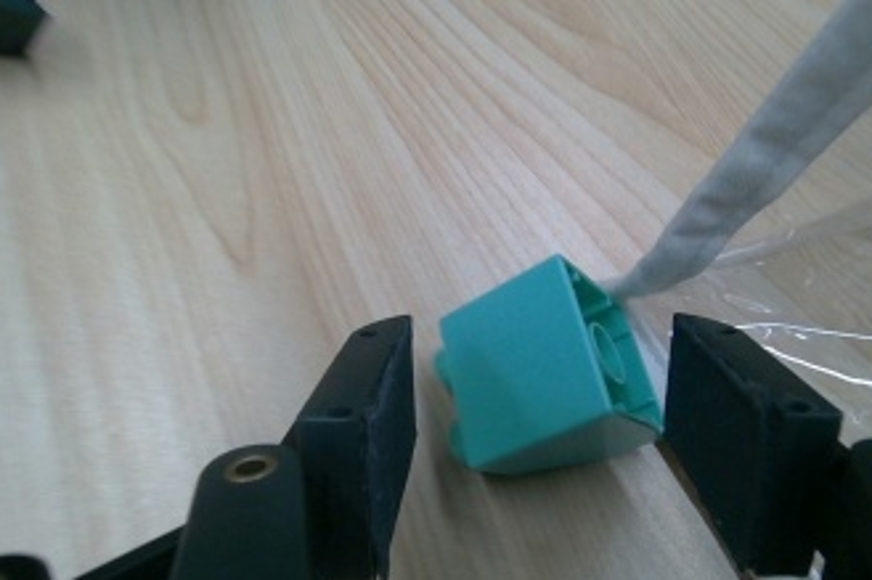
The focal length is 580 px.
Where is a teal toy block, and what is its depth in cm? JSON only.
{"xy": [539, 366], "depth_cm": 10.1}
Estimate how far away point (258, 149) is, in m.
0.15
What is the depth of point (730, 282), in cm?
14.8
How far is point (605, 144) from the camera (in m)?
0.17
